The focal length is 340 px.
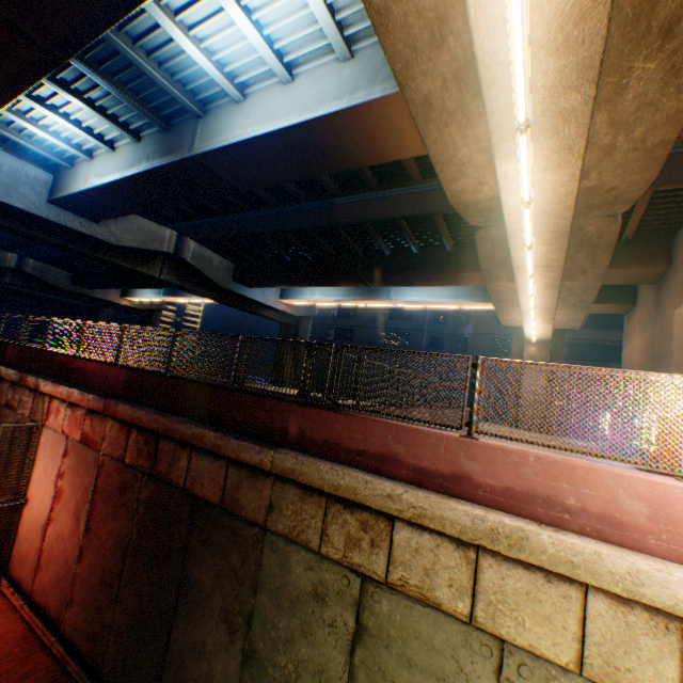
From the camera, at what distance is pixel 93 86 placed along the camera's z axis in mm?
10555

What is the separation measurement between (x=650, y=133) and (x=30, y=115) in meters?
18.3

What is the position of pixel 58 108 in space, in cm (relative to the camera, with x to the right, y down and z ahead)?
(-972, -800, 1171)

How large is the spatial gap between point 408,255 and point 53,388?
16.3 m

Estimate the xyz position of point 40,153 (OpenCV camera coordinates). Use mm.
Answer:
(-12497, -7808, 14156)

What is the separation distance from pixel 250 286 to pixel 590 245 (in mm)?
21811

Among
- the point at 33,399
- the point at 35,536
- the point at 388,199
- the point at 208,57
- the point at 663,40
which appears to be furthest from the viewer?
the point at 388,199

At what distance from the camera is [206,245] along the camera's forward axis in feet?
76.4

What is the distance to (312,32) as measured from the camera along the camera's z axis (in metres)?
7.72

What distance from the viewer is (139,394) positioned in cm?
930

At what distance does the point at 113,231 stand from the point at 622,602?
22880 mm

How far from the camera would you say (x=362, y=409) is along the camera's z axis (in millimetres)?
6086

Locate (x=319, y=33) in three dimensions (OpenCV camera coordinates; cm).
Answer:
(-50, -708, 786)

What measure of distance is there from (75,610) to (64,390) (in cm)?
599

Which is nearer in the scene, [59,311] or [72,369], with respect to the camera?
[72,369]

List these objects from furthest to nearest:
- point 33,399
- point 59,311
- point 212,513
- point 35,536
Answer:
1. point 59,311
2. point 33,399
3. point 35,536
4. point 212,513

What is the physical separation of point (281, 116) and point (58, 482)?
12.3m

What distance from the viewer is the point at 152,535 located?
7852 millimetres

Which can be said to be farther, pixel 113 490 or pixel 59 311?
pixel 59 311

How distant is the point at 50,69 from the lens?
26.3 ft

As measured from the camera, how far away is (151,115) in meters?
10.9

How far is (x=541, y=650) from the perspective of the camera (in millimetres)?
4102

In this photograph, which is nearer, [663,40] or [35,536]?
[663,40]
